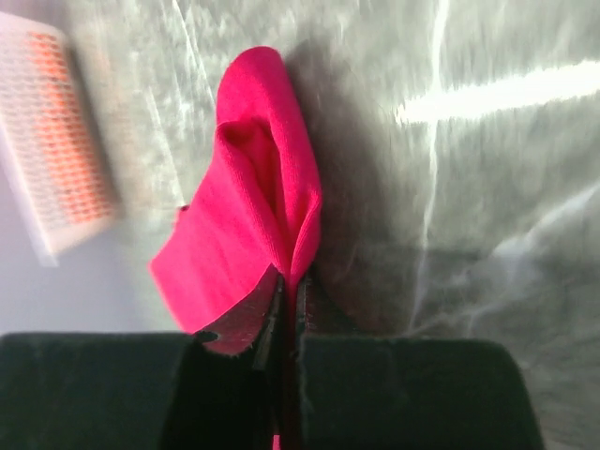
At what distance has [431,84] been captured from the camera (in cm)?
10.1

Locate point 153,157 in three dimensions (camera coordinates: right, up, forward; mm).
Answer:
(-140, 59, 334)

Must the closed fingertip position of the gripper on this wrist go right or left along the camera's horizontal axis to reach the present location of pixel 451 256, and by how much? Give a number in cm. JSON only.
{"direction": "right", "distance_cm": 4.9}

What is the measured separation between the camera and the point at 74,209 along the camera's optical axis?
0.50 m

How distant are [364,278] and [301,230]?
3.8 centimetres

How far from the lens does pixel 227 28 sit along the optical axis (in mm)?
176

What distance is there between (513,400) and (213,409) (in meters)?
0.03

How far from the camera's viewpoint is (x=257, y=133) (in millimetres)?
150

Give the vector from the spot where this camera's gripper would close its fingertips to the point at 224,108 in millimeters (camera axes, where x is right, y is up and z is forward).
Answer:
(-32, 70, 17)

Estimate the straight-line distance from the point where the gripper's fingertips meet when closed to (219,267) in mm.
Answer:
90

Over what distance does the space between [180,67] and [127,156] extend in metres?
0.22

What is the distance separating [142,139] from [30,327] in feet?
1.83

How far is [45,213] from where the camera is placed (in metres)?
0.48

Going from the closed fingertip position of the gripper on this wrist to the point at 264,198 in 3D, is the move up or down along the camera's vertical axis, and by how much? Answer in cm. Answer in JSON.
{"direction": "up", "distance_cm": 2.8}

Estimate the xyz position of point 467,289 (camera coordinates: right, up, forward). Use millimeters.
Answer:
(48, -20, 111)

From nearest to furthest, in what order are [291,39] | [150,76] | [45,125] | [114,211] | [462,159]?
[462,159] < [291,39] < [150,76] < [45,125] < [114,211]

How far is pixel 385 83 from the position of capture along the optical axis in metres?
0.11

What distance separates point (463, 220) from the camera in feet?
0.34

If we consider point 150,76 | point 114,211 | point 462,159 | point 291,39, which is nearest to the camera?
point 462,159

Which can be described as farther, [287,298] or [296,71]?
[296,71]

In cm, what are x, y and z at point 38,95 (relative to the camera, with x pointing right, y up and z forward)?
(-34.5, 16.5, 46.9)

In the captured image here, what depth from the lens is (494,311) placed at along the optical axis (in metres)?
0.10

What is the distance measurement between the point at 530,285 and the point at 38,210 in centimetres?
55.2

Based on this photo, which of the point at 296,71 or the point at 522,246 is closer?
the point at 522,246

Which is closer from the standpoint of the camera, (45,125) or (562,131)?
(562,131)

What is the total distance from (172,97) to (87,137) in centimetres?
33.4

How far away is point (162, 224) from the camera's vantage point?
1.224 feet
